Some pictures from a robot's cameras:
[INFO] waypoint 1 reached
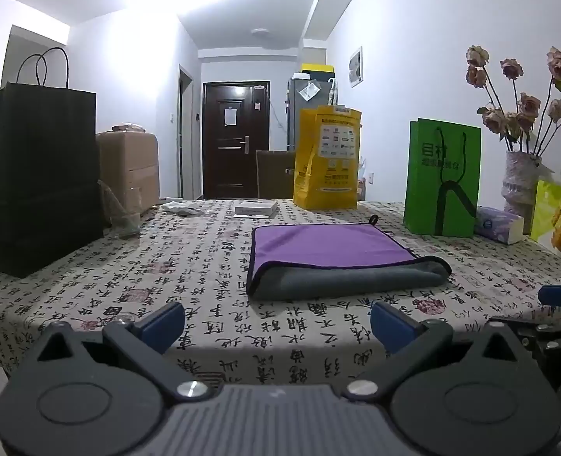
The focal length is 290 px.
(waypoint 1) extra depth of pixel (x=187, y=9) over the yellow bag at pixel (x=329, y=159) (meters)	1.940
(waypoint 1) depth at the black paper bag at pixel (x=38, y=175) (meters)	0.371
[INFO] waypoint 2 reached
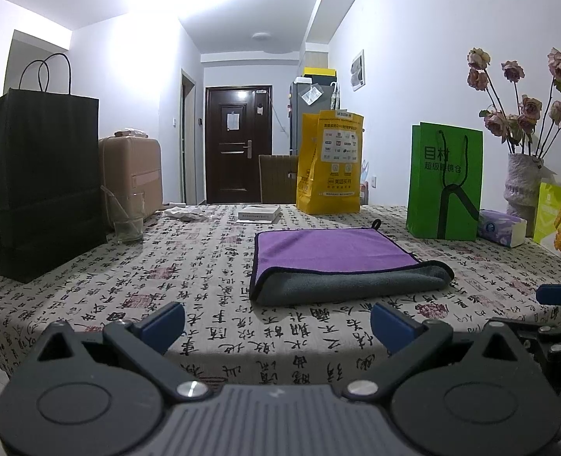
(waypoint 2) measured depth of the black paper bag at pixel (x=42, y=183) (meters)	0.381
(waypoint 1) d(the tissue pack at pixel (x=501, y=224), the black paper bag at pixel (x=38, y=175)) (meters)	0.984
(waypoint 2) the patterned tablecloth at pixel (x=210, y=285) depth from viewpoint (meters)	0.400
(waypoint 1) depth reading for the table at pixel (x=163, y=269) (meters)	0.427
